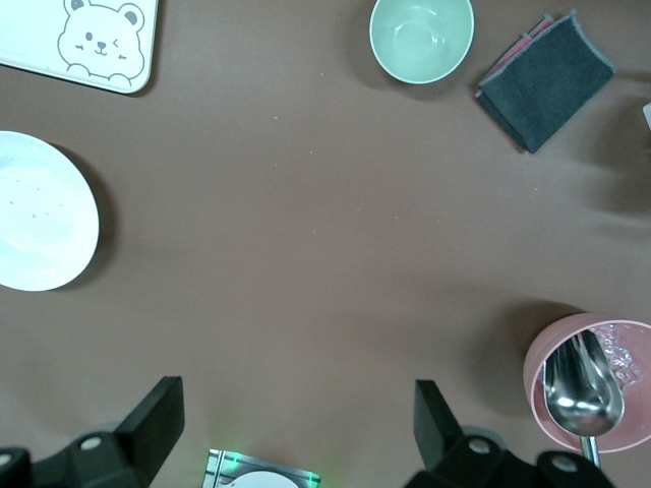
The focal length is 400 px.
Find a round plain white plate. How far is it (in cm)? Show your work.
Position in the image: (48, 208)
Edges: (49, 144), (49, 289)
Apparent span = 289 - 144 = 145 px
Actual span ≈ 20.8 cm
Distance = focal length × actual span / apparent span = 400 × 20.8 / 145 = 57.4 cm
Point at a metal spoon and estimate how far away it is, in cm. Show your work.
Position in the image: (584, 399)
Edges: (552, 416), (619, 386)
Apparent span = √((619 - 552)² + (416 - 386)²) = 73 px
Actual span ≈ 9.7 cm
Distance = focal length × actual span / apparent span = 400 × 9.7 / 73 = 53.2 cm
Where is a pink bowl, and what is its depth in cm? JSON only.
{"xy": [632, 432], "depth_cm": 55.4}
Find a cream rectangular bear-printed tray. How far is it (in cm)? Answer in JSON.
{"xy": [96, 43], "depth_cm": 51.5}
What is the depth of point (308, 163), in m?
0.55
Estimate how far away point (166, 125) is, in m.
0.54
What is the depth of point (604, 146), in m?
0.53
